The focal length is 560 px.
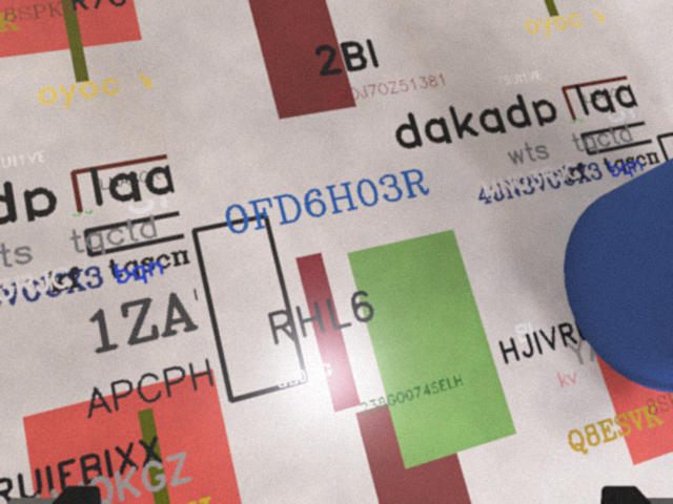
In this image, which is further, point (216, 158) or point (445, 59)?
point (445, 59)

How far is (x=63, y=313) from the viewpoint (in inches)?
7.17

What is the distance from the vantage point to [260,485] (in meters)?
0.180

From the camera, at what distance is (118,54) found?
0.206m

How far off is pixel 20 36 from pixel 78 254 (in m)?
0.085

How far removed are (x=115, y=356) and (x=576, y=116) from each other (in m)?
0.201

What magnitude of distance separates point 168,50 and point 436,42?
4.20 inches

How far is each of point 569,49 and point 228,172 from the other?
155mm

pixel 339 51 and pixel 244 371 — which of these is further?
pixel 339 51

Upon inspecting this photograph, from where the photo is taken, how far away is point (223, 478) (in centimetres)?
17.9

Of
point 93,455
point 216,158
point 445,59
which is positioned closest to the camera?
point 93,455

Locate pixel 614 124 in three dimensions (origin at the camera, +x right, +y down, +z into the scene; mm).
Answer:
(117, -54, 236)

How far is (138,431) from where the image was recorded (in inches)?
7.00

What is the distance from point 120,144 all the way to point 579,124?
0.595ft

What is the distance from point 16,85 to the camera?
0.647 feet

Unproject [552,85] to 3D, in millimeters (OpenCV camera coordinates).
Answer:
(91, -70, 235)

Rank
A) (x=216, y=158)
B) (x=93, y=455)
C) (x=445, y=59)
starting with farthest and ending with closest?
(x=445, y=59)
(x=216, y=158)
(x=93, y=455)

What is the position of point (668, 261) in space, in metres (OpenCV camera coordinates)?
(0.096, 0.003, 0.163)

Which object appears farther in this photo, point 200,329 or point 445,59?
point 445,59

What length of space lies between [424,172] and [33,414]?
157 mm

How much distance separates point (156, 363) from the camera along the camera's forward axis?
183mm

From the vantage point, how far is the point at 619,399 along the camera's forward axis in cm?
20.7

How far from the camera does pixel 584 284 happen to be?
202 mm
